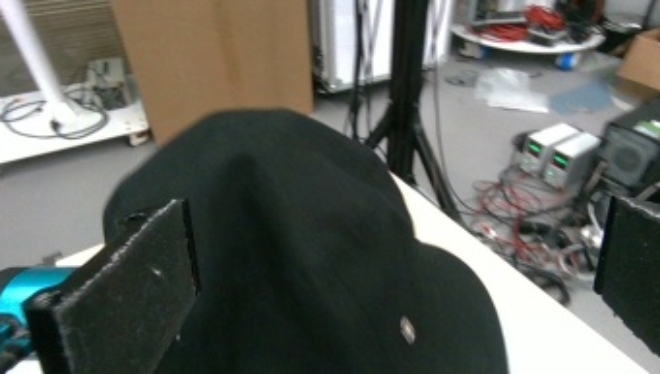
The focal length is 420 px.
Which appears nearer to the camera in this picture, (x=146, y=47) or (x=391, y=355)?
(x=391, y=355)

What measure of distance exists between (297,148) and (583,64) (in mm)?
2922

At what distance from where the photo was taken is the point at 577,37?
250.6 cm

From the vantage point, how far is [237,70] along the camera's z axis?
1.83 metres

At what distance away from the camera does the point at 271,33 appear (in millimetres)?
1805

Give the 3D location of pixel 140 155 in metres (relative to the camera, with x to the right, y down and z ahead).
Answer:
(-0.813, -0.133, 1.849)

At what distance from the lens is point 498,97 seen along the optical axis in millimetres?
2203

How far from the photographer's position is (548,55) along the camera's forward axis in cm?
266.0

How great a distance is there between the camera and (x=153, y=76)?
1713 millimetres

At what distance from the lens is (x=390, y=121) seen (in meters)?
1.42

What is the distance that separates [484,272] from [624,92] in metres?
2.37

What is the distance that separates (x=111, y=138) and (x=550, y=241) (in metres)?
1.87

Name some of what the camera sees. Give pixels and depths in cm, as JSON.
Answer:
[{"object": "hat", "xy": [299, 249], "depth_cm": 16.3}]

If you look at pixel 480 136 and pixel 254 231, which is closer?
pixel 254 231

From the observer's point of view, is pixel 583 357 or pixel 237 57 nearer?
pixel 583 357

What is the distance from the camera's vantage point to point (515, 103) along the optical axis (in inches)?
84.53

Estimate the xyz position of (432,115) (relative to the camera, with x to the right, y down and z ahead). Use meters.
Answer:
(0.520, -0.362, 2.106)

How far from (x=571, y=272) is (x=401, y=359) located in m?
1.29
